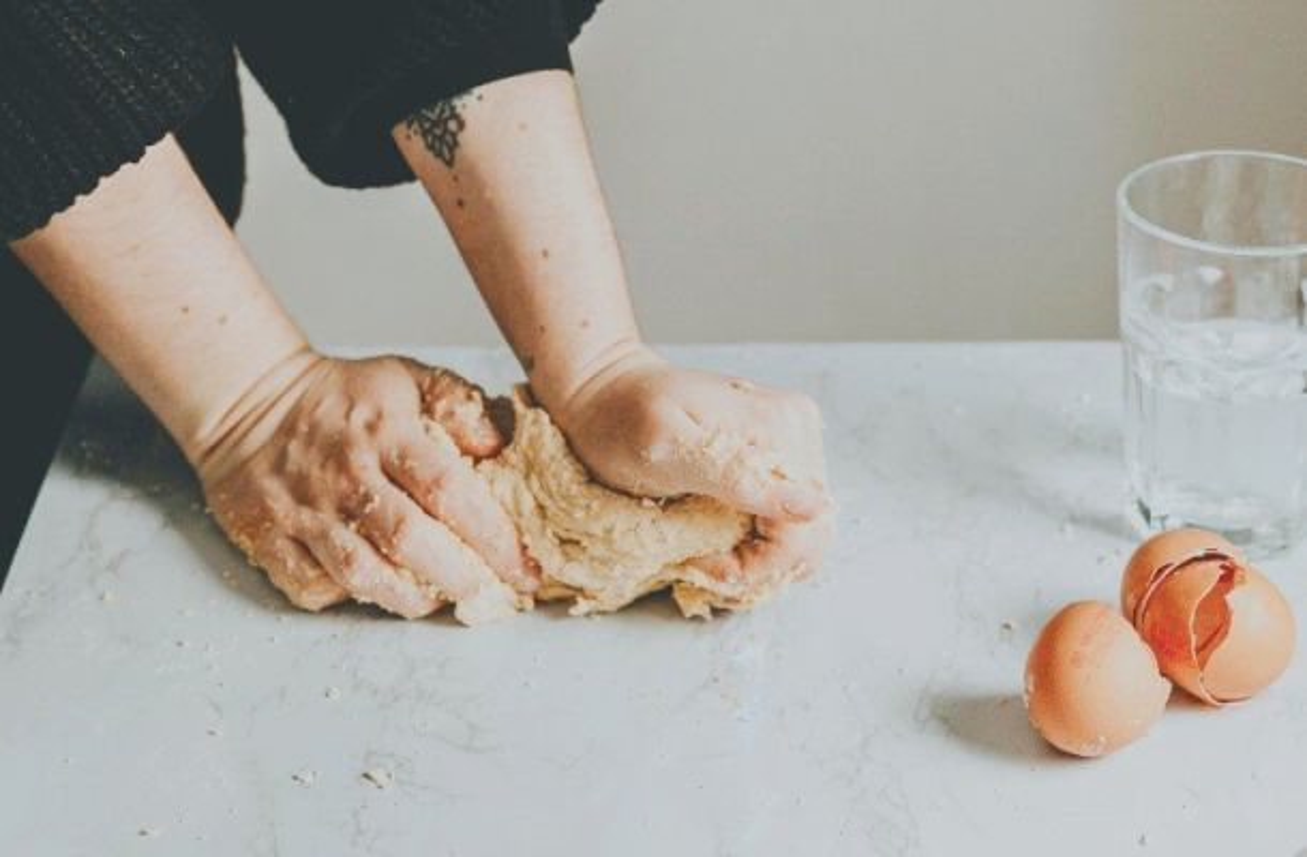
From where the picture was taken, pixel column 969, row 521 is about 88 cm away.
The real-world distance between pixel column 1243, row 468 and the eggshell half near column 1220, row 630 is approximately 9 cm.
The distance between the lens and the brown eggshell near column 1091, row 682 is 77 cm.
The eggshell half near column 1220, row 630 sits 79 cm from the camera.
